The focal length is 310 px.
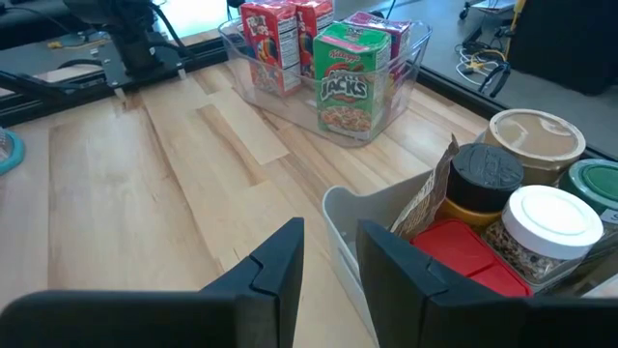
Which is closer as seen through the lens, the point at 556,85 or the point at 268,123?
the point at 268,123

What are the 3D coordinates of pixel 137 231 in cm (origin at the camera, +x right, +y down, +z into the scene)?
(-17.4, 5.6, 32.1)

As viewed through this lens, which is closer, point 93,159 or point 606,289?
point 606,289

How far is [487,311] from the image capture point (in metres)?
0.042

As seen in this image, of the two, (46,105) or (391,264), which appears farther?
(46,105)

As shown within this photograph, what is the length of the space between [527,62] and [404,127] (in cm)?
224.8

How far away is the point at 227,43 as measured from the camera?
0.448 meters

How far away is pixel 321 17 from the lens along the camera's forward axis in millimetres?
421

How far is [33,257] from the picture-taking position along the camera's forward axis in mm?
306

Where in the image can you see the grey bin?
(372, 217)

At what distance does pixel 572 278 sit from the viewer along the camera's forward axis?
0.190 metres

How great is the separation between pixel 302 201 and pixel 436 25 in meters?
3.139

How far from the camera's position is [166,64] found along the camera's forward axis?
0.544 m

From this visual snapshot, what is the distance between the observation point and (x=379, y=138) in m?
0.405

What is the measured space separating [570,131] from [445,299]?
0.759 feet

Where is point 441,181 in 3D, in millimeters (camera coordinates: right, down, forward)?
(81, 3, 188)

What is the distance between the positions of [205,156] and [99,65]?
384 millimetres

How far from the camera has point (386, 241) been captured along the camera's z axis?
0.278 feet
